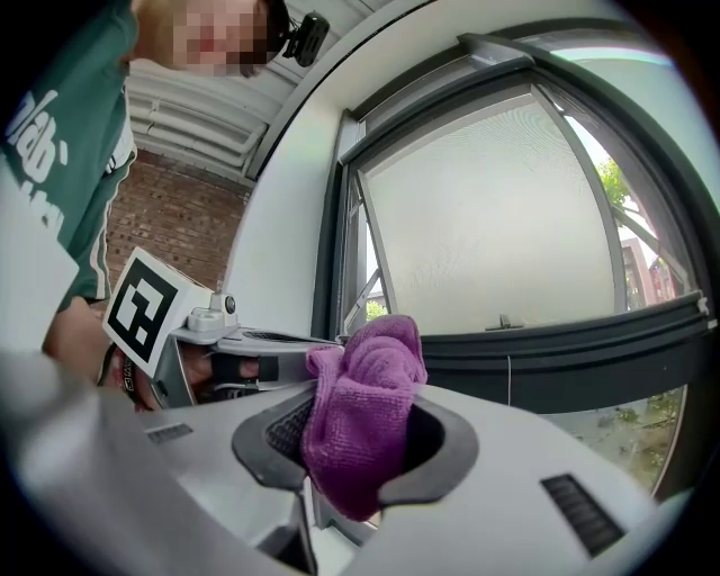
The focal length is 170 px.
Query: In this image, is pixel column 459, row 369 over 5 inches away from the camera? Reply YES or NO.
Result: YES
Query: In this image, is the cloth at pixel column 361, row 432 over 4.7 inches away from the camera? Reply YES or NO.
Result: NO
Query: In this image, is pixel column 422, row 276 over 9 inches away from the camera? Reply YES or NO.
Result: YES
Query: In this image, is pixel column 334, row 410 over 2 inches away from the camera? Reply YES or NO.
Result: YES
